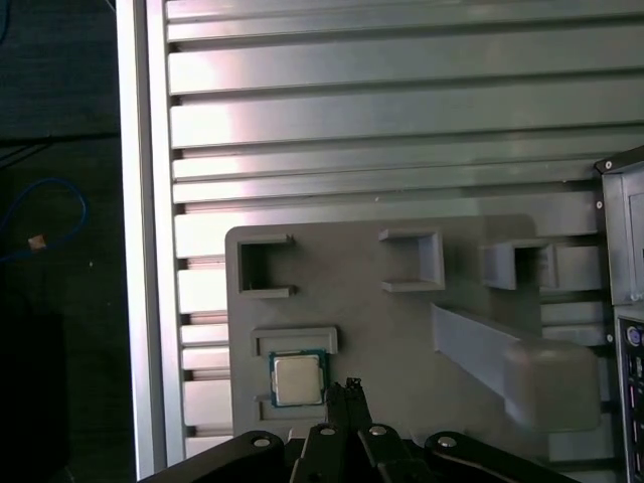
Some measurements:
Measure the straight-line distance from the grey fixture plate seen at [403, 332] to the cpu seen at [300, 380]. A rough figure will do. Say it as you would aloud.
Answer:
Three inches
So how far away from us is the cpu seen at [300, 380] in this picture? A rough figure will do. Say it as you would aloud.
Answer:
Ten inches
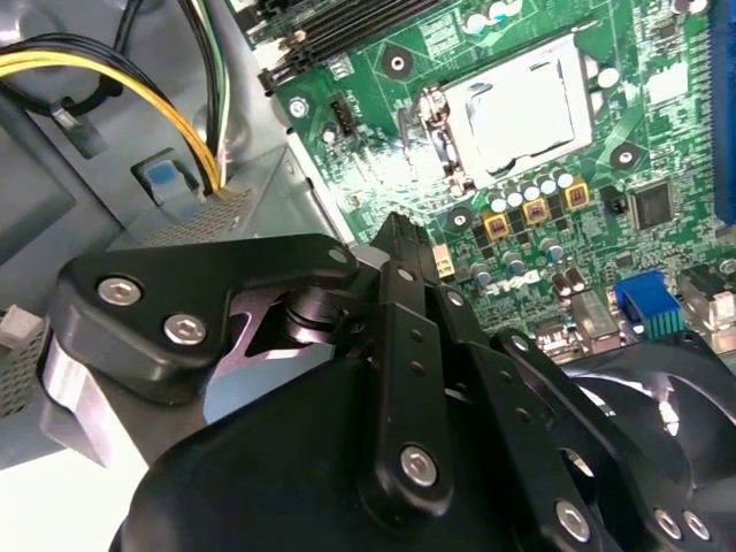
Measure the straight-line distance from pixel [220, 474] to the cpu seen at [524, 109]. A rough figure will do. Say it as you would aloud.
Answer:
Seven inches
So how far away from us is the cpu seen at [524, 109] in this picture? A rough figure will do. Say it as you would aloud.
Answer:
Seven inches
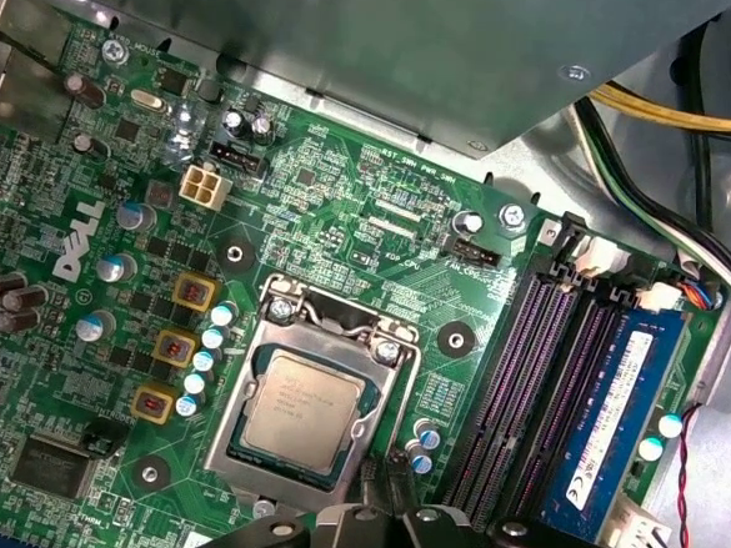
Measure the straight-line distance from the cpu seen at [300, 411] to the blue memory module seen at [619, 413]. A rough figure will do. Say it as you would aloud.
Answer:
Four inches
So how far away from us is pixel [28, 447] in this picture? A rough figure will do. Say it as you would aloud.
Answer:
Six inches
